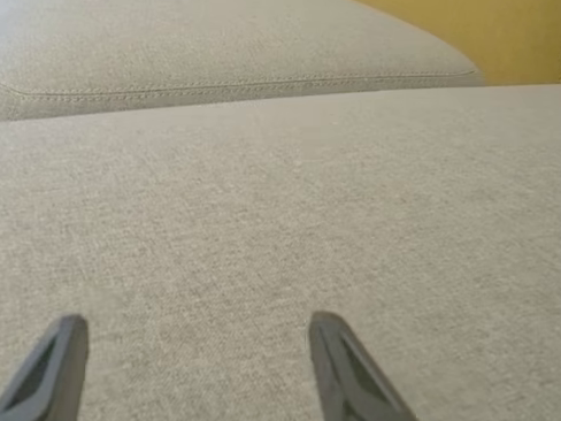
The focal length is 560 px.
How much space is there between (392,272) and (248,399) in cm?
7.3

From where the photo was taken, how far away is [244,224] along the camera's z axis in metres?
0.196

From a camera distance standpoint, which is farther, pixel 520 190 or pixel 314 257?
pixel 520 190

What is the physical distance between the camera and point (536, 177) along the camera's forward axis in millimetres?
265

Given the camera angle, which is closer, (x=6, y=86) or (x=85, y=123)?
(x=85, y=123)

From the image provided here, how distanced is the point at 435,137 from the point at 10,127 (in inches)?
8.37

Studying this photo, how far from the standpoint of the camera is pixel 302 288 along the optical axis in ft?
0.552

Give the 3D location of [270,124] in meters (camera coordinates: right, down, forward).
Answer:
(-0.006, -0.044, 0.299)

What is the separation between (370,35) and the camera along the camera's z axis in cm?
64.3

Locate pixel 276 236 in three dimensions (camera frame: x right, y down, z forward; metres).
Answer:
(-0.002, 0.009, 0.192)

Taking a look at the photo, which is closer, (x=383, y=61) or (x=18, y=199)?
(x=18, y=199)

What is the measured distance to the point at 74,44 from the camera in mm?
504

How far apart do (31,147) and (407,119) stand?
0.648ft

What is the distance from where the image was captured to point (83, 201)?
19.7 cm

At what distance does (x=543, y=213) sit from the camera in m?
0.233

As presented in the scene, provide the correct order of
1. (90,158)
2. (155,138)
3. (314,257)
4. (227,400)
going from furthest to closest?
(155,138) > (90,158) > (314,257) > (227,400)

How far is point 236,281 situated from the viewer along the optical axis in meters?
0.167

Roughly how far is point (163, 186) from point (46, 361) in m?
0.136

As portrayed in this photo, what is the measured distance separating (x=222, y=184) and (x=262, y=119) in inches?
3.70

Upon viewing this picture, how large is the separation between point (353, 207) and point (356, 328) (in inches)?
2.72

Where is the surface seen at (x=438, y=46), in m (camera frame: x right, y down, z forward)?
(0.171, -0.179, 0.680)

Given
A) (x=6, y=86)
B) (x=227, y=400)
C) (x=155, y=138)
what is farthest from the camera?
(x=6, y=86)

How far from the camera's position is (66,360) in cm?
8.4
